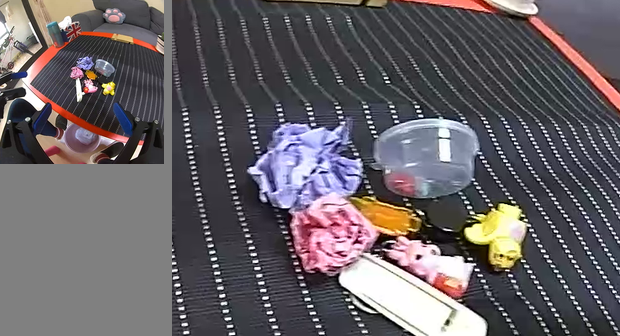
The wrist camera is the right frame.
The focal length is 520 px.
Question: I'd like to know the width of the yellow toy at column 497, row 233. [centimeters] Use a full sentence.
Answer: The yellow toy at column 497, row 233 measures 3.1 cm across.

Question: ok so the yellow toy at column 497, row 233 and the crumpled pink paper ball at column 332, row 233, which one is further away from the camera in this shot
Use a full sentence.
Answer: Between the yellow toy at column 497, row 233 and the crumpled pink paper ball at column 332, row 233, the more distant from the lens is the yellow toy.

